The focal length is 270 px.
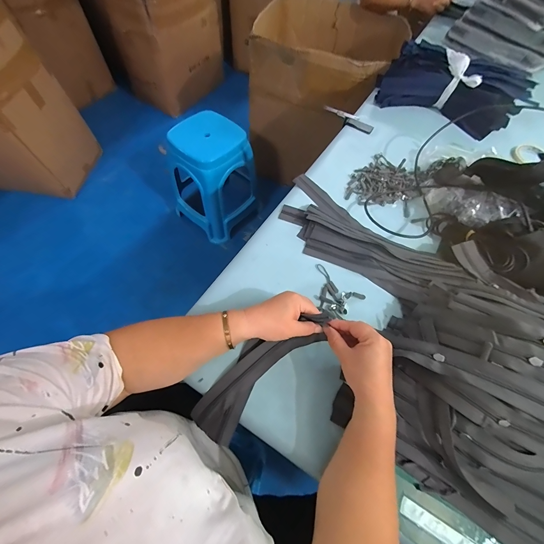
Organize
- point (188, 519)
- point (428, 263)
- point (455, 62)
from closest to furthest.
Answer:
point (188, 519)
point (428, 263)
point (455, 62)

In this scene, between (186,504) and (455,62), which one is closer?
(186,504)

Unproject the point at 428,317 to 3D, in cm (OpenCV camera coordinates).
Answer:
(24.5, 7.0, 41.8)

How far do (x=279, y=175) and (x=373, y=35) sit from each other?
2.460ft

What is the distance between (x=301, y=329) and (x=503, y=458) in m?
0.30

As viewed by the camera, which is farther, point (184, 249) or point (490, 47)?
point (184, 249)

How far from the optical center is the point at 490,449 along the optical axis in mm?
341

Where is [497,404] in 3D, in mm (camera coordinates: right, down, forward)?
(276, 162, 328)

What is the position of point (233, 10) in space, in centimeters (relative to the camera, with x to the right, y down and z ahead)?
(-27.1, -183.1, 187.4)

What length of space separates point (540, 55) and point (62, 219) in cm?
208.6

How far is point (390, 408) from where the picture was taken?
1.061 ft

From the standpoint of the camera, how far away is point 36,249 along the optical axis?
1.40m

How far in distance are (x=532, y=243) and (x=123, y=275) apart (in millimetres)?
1693

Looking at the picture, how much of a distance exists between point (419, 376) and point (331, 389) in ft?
0.41

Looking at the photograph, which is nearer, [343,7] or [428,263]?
[428,263]

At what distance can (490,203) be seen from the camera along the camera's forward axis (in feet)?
1.74

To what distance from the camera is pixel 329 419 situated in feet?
1.27

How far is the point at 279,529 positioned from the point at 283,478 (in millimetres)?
534

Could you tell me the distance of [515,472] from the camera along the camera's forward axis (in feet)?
1.11

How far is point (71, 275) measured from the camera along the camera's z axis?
1.46 metres

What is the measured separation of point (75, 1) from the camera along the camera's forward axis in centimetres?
155.5

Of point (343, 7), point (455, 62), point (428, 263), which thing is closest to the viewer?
point (428, 263)

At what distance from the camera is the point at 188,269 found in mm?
1610
